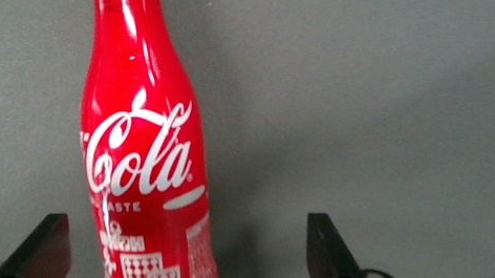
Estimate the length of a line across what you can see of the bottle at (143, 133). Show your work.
Physical size ≈ 4.9 cm
Endpoints: (82, 140), (202, 128)
Apparent size = sqrt((202 - 82)^2 + (140 - 128)^2) = 121 px
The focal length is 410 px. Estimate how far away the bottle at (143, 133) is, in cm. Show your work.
Distance = focal length * physical size / apparent size = 410 * 4.9 / 121 = 16.6 cm
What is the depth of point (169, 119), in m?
0.156
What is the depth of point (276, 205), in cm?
20.4
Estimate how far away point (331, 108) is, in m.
0.197
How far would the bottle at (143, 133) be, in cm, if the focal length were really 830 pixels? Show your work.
Distance = focal length * physical size / apparent size = 830 * 4.9 / 121 = 33.6 cm
